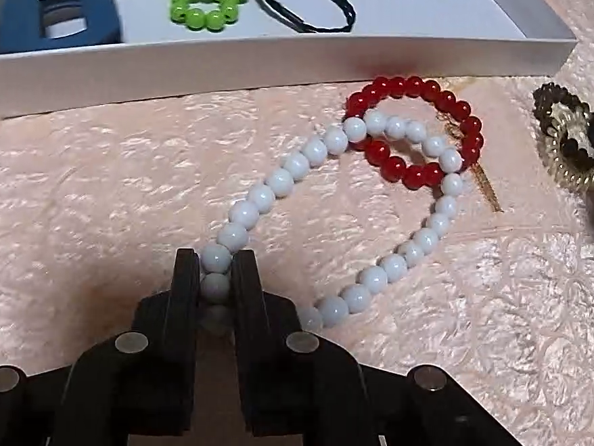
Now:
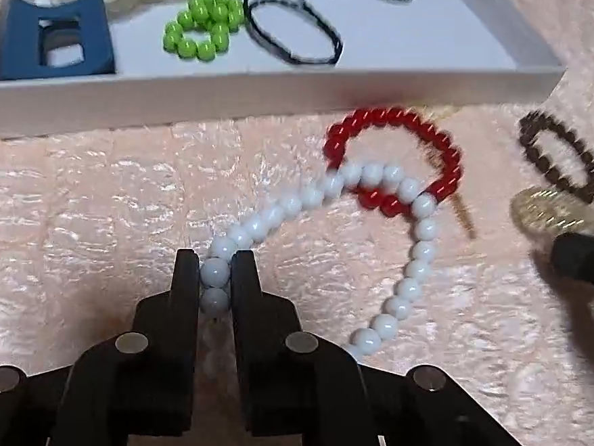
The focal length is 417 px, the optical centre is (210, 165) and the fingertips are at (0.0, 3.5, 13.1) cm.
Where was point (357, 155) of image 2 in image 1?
[377, 125]
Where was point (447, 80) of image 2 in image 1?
[460, 50]
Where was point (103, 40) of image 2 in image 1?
[107, 9]
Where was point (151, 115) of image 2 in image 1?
[161, 87]
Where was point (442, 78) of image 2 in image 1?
[455, 48]
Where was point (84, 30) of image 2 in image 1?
[86, 1]
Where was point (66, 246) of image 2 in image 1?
[75, 228]
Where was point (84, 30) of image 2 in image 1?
[87, 1]
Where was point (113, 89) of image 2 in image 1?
[119, 59]
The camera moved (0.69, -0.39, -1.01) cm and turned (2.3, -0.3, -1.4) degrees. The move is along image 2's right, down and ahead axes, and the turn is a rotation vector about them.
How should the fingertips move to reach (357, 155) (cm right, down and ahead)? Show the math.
Same point in image 1: (377, 125)
Lens distortion: too large to triangulate
Estimated depth ≈ 17.9 cm
Right of the camera ≈ 6.6 cm
Down from the camera ≈ -0.5 cm
From the fingertips = (right, down, depth) - fingertips = (6.6, -0.5, 17.9) - (0.0, 3.5, 13.1) = (6.6, -4.0, 4.8) cm
Between the fingers? no
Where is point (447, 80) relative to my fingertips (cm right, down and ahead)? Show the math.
Same point in image 1: (460, 50)
Lens distortion: too large to triangulate
Estimated depth ≈ 18.3 cm
Right of the camera ≈ 12.0 cm
Down from the camera ≈ -4.3 cm
From the fingertips = (right, down, depth) - fingertips = (12.0, -4.3, 18.3) - (0.0, 3.5, 13.1) = (12.0, -7.8, 5.2) cm
Between the fingers? no
